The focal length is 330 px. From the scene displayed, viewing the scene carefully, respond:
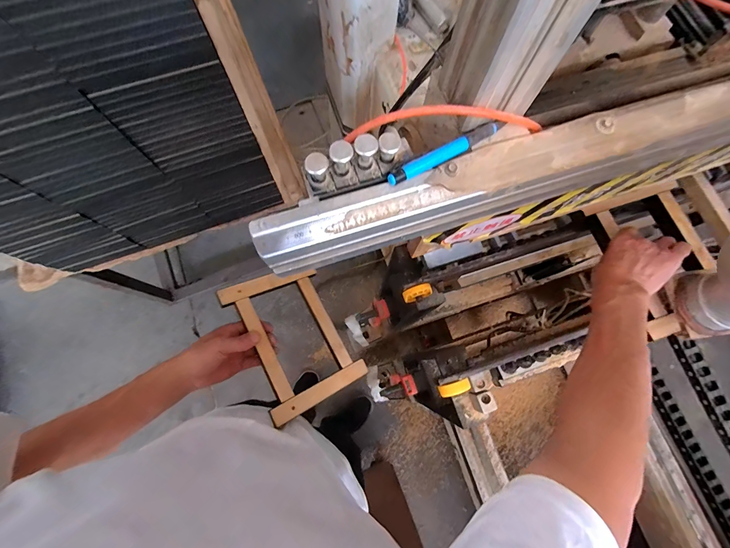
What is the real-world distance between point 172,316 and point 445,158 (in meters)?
1.570

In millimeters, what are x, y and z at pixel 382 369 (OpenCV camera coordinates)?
(65, 343, 1170)

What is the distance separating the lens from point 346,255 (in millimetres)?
333

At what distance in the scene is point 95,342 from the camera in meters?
1.545

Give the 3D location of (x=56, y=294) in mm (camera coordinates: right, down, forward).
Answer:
(-1438, 95, 1519)

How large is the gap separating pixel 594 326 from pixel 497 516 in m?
0.251

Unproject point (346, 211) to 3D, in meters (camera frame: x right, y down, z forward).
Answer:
(-0.015, -0.052, 0.273)

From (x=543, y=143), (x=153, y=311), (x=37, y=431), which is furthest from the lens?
(x=153, y=311)

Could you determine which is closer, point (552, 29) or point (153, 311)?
point (552, 29)

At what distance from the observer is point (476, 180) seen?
0.910 feet

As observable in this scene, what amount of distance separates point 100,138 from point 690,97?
74.4 cm

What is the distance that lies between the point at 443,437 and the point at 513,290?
0.764m

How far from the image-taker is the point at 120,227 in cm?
72.6

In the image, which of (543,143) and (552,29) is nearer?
(552,29)

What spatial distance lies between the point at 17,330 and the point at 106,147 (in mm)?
1740

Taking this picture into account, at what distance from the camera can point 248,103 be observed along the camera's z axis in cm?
54.0

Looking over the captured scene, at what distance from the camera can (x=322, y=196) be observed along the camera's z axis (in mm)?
273

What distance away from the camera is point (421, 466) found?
1360 millimetres

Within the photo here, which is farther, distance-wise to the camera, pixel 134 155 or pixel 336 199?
pixel 134 155

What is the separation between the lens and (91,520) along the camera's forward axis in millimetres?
181

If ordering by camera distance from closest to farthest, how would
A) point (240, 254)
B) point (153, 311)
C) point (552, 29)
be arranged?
point (552, 29) → point (153, 311) → point (240, 254)

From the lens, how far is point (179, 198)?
2.317 feet

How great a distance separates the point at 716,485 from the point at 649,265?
1.485m
